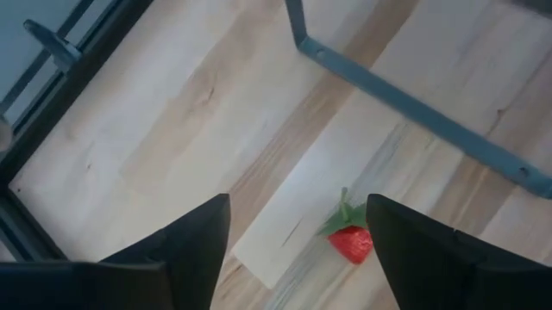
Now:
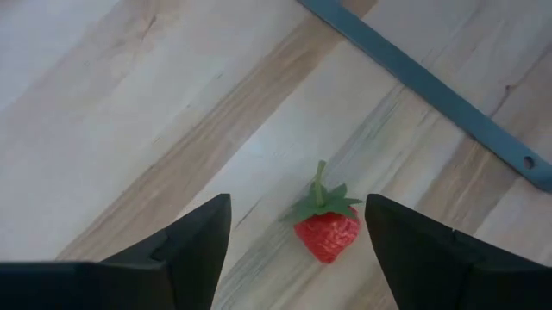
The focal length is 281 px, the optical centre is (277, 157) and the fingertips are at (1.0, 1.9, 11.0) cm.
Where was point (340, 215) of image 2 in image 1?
[361, 228]
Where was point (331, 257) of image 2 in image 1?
[358, 259]
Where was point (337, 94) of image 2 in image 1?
[355, 131]
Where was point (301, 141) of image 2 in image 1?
[331, 171]
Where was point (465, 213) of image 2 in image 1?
[469, 220]
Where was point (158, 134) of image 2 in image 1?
[224, 173]
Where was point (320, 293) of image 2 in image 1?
[353, 288]
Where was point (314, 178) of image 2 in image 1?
[340, 200]
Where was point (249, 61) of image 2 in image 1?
[285, 112]
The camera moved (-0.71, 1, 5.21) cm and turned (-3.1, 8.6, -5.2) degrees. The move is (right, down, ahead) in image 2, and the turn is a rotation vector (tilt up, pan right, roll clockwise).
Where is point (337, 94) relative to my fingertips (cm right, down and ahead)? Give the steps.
Match in image 1: (355, 131)
Lens distortion: small
Corrected for the turn = (355, 131) rotated by (3.1, -8.6, 5.2) degrees = (314, 122)
Shift in y = 122 - 94 = 28 px
Pixels from centre = 122 - 157 = -35 px
Depth = (focal length × move down - pixels from centre × move ahead) / shift = (281 × 1 - (-35) × 5.21) / 28 = (281 - (-182.35)) / 28 = 463.35 / 28 = 16.5 cm
Right of the camera = (x - centre x) × depth / focal length = (337 - 277) × 16.5 / 281 = 3.5 cm
Down from the camera = (y - centre y) × depth / focal length = (94 - 157) × 16.5 / 281 = -3.7 cm
From the fingertips = (right, down, depth) - fingertips = (3.5, -3.7, 16.5) - (1.0, 1.9, 11.0) = (2.5, -5.6, 5.5) cm
Between the fingers? no
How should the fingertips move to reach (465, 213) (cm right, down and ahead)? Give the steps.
Match in image 1: (469, 220)
Lens distortion: small
Corrected for the turn = (469, 220) rotated by (3.1, -8.6, 5.2) degrees = (406, 213)
Shift in x = 406 - 465 = -59 px
Pixels from centre = 406 - 277 = 129 px
Depth = (focal length × move right - pixels from centre × move ahead) / shift = (281 × (-0.71) - 129 × 5.21) / (-59) = (-199.51 - 672.09) / (-59) = -871.6 / (-59) = 14.8 cm
Right of the camera = (x - centre x) × depth / focal length = (465 - 277) × 14.8 / 281 = 9.9 cm
Down from the camera = (y - centre y) × depth / focal length = (213 - 157) × 14.8 / 281 = 2.9 cm
From the fingertips = (right, down, depth) - fingertips = (9.9, 2.9, 14.8) - (1.0, 1.9, 11.0) = (8.9, 1.0, 3.8) cm
Between the fingers? no
